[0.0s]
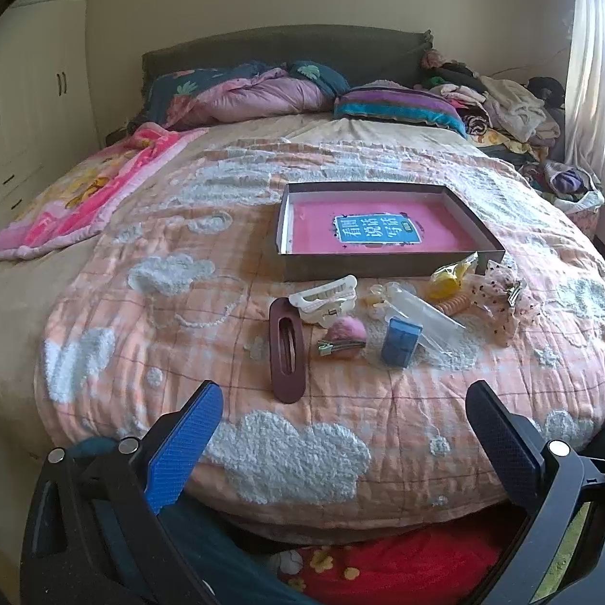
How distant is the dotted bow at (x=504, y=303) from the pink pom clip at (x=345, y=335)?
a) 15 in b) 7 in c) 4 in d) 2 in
b) 7 in
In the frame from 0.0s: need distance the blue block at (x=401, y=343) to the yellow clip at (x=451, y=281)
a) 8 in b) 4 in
b) 4 in
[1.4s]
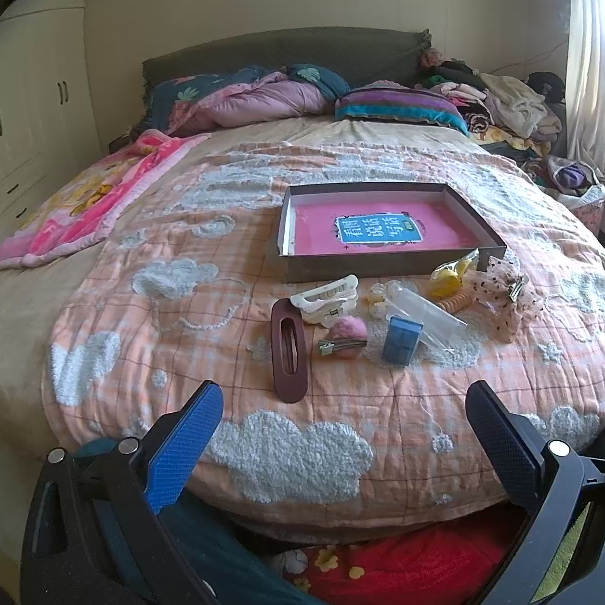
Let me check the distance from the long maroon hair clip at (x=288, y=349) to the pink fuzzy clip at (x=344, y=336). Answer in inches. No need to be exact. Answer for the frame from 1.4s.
2 in.
